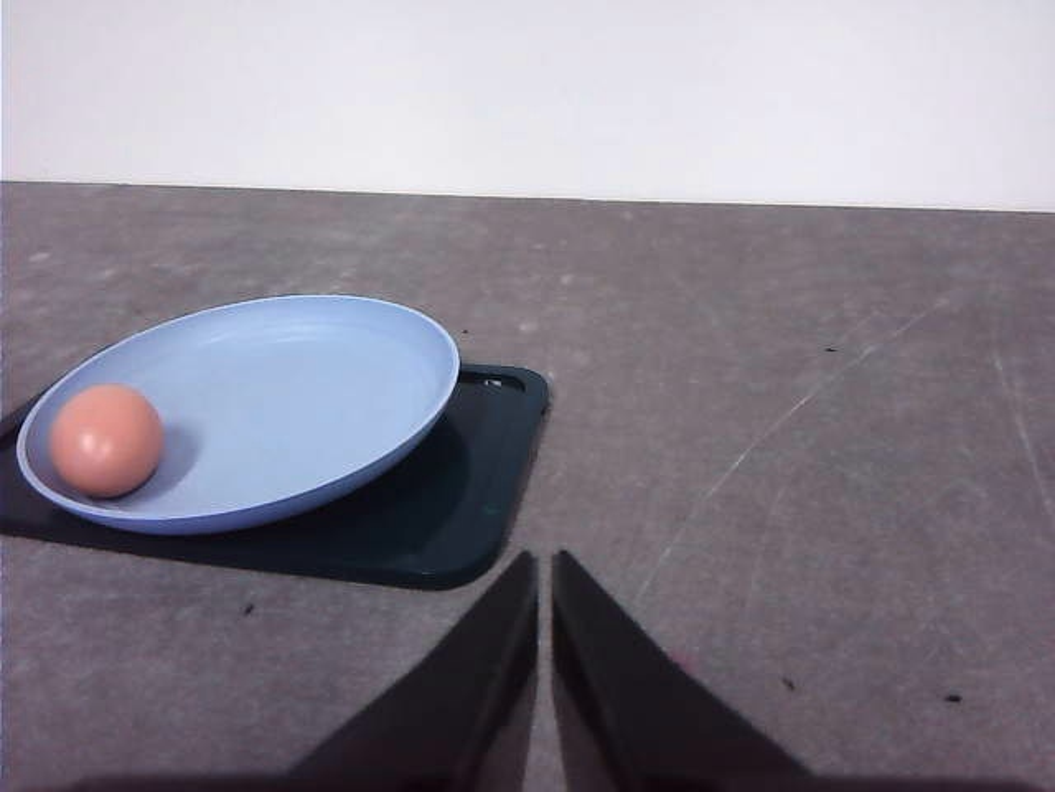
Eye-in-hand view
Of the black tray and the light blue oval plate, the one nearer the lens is the black tray.
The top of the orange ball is 0.047 m above the table.
